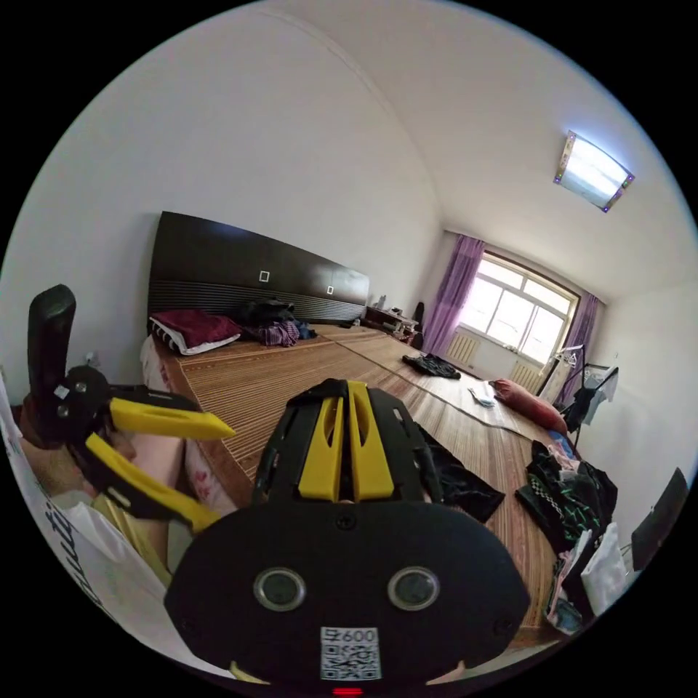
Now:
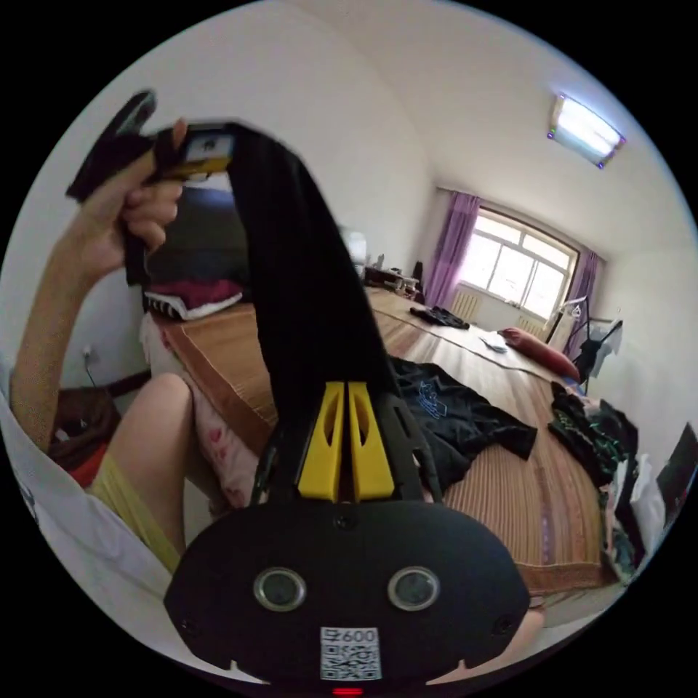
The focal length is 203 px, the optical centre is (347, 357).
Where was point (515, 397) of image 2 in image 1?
[490, 459]
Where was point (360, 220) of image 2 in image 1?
[365, 261]
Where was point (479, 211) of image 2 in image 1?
[483, 255]
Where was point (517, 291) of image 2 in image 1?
[515, 335]
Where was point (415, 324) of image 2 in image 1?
[404, 376]
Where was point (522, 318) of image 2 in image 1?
[519, 363]
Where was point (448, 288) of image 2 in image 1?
[447, 330]
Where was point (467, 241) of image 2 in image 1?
[469, 284]
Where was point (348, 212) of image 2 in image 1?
[353, 255]
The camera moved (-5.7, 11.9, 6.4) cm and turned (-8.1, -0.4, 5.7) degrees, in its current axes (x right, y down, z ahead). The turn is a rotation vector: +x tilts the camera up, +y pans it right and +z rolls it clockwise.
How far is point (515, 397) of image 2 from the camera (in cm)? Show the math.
In image 1: (490, 459)
Lens distortion: too large to triangulate
Estimated depth ~ 76.4 cm
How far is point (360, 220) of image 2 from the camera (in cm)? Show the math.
In image 1: (365, 261)
Lens distortion: too large to triangulate
Estimated depth ~ 236.8 cm
